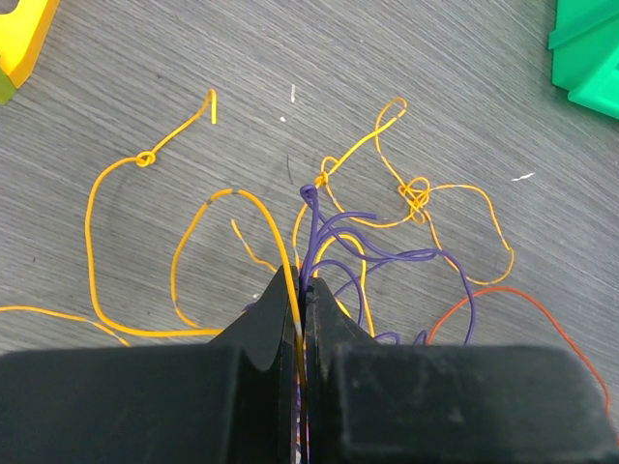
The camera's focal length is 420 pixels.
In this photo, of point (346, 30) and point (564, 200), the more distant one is point (564, 200).
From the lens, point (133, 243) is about 207 millimetres away.
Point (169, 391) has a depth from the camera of 33 millimetres.
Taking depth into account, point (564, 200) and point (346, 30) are 214 millimetres apart.
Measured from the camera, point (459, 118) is 292 millimetres away.
